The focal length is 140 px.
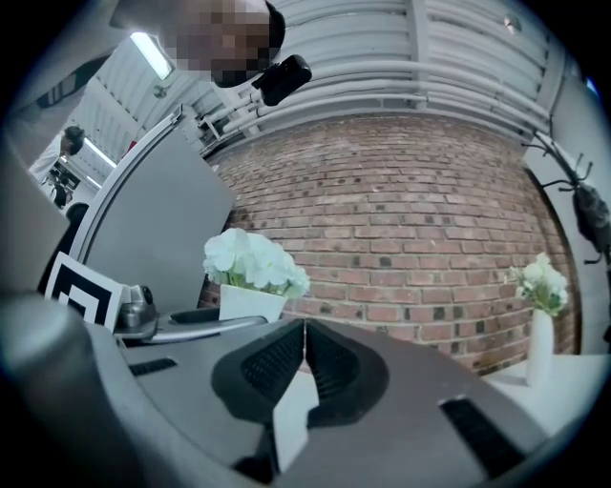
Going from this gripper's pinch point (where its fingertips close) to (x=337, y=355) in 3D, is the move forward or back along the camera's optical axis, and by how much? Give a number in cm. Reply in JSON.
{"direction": "back", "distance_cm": 3.8}

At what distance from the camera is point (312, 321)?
4.09 inches

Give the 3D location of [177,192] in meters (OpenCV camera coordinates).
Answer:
(-0.534, -0.221, 0.458)

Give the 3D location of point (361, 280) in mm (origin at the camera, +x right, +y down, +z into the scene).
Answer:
(191, 123, 471)

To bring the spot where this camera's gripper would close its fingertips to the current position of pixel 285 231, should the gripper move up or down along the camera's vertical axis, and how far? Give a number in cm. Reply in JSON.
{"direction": "up", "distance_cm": 11.8}

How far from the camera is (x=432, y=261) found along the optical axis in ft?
1.349

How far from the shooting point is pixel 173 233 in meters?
0.459

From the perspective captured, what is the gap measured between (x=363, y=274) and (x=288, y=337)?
44.8 centimetres

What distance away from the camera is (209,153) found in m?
1.673

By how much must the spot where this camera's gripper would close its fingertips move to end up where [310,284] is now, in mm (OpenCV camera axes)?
(25, 93, 414)

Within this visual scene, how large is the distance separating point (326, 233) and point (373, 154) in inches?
22.90

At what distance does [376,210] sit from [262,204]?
0.605m

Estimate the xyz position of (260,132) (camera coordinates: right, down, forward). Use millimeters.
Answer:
(-547, -1346, 1422)

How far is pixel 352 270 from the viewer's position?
49.5 cm

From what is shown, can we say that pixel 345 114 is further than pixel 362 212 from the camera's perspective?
Yes

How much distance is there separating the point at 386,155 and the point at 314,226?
602 millimetres

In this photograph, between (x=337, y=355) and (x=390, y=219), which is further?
(x=390, y=219)

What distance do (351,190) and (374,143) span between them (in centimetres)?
45.6

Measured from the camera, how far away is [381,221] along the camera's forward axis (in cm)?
53.5

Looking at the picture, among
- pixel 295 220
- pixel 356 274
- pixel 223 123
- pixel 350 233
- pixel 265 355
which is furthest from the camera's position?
pixel 223 123

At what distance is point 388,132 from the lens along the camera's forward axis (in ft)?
2.530

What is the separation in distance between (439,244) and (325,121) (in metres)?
1.351

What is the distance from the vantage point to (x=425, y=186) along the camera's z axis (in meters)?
0.534

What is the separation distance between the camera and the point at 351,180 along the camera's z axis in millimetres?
671

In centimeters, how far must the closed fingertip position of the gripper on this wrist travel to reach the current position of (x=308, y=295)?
42.0

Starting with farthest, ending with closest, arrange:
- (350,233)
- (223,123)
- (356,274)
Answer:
1. (223,123)
2. (350,233)
3. (356,274)

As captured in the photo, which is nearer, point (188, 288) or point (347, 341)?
point (347, 341)
